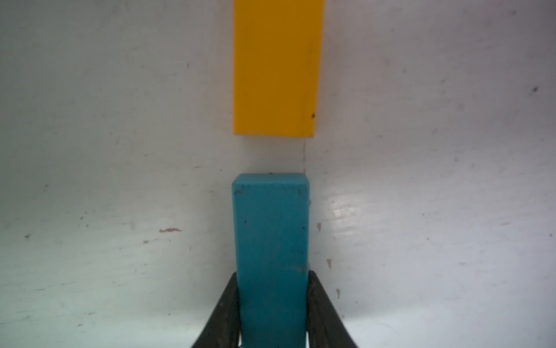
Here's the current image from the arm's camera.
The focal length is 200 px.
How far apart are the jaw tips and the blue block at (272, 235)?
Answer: 1.3 in
